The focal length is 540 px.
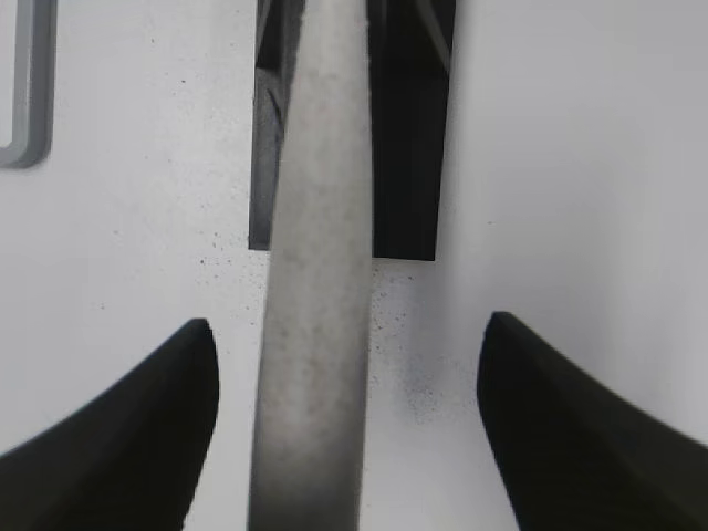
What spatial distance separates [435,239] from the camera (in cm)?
22.1

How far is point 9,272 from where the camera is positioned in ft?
0.76

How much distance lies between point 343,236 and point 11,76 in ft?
0.66

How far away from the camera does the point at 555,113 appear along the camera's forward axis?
21.6cm

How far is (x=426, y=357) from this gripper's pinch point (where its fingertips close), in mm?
116

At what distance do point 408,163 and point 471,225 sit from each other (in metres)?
0.04

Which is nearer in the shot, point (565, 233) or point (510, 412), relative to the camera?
point (510, 412)

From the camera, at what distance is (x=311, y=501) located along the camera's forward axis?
8.2cm

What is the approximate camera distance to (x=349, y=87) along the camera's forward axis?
85 mm

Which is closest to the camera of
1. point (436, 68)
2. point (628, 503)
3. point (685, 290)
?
point (628, 503)

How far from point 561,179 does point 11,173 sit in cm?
22.5

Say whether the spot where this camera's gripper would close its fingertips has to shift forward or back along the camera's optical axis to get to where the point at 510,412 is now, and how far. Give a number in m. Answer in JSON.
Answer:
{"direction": "back", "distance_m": 0.019}

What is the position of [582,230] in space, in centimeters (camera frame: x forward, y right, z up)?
(22.2, 9.2, 0.6)

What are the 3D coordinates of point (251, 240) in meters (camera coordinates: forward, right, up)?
(0.223, -0.043, 0.002)

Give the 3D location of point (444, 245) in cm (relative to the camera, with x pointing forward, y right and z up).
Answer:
(22.5, 3.6, 0.0)

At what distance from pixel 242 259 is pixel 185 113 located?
6.4cm

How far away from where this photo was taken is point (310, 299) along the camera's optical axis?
0.08 m

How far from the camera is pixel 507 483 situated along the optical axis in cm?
10.6

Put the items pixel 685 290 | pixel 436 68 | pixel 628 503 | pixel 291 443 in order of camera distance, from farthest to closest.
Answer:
pixel 685 290 > pixel 436 68 > pixel 291 443 > pixel 628 503

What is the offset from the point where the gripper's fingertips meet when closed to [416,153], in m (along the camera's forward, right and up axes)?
(0.095, 0.025, 0.062)

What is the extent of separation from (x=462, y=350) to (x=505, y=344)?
13.1 cm

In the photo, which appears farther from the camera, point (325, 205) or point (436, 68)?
point (436, 68)

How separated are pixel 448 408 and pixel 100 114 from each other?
19.0 centimetres

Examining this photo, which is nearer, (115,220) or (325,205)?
(325,205)

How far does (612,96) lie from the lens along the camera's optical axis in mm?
214

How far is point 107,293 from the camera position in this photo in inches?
9.12

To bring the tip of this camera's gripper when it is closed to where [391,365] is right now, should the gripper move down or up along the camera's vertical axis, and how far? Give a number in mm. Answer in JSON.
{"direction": "down", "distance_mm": 26}
